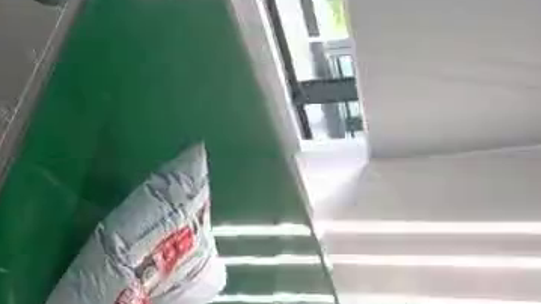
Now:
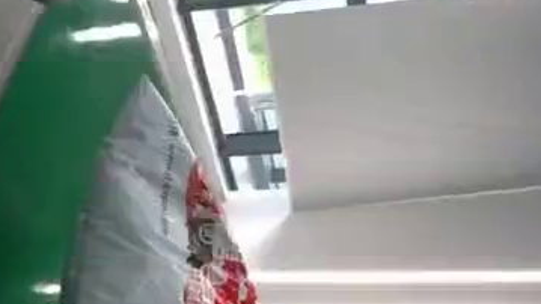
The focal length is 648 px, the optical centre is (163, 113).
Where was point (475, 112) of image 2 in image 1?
out of view
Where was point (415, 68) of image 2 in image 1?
[505, 9]
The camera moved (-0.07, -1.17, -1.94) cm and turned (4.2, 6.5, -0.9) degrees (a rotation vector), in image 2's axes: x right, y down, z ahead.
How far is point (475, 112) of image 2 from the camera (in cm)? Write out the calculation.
Same point in image 1: out of view, so can't triangulate
Estimated depth ≈ 281.0 cm
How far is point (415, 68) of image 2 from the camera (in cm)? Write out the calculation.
Same point in image 1: (505, 9)
Lens distortion: small
Without the rotation = (505, 9) rotated by (-4.2, -6.5, 0.9) degrees = (415, 66)
Shift in y = 66 - 68 = -2 px, too small to triangulate
Estimated depth ≈ 273.2 cm
